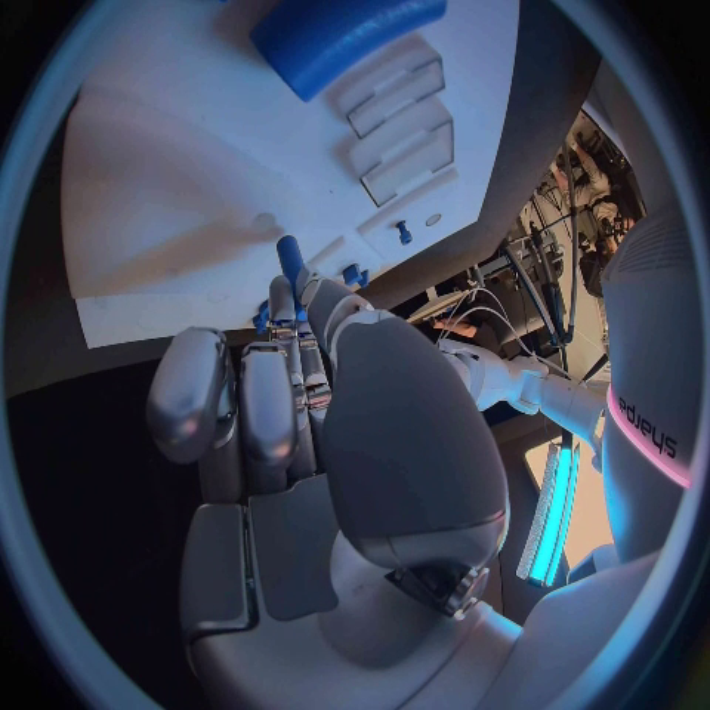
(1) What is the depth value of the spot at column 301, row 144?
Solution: It's about 8.8cm away.
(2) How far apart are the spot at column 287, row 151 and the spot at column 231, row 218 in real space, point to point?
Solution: Roughly 5.5cm in a straight line.
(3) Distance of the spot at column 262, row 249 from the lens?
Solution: Maybe 15.9cm.
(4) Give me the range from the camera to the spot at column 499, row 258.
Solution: I'd say 107.5cm.
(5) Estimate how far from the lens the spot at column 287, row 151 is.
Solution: It's about 9.0cm away.
